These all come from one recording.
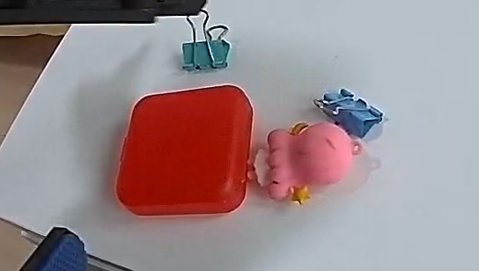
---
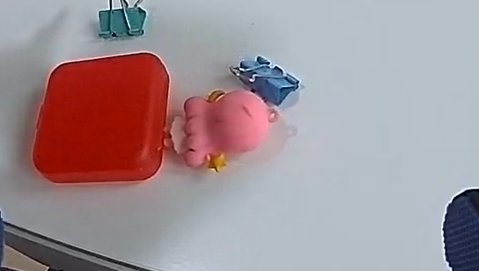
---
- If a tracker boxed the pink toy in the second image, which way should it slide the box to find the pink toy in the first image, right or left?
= right
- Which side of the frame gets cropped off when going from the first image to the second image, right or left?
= left
